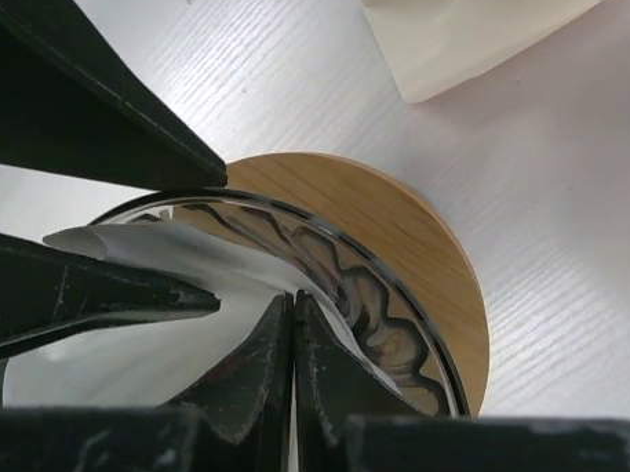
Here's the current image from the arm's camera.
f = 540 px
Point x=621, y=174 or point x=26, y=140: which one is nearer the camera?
Point x=26, y=140.

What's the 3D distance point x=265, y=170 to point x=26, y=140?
7.5 centimetres.

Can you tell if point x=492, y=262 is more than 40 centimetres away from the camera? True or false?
False.

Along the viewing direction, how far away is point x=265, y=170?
16.4 centimetres.

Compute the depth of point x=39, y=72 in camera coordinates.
8.0 centimetres.

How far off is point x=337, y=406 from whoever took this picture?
7.4 centimetres.

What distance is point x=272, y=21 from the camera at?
29.6 centimetres.

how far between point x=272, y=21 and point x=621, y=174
19.8 centimetres.

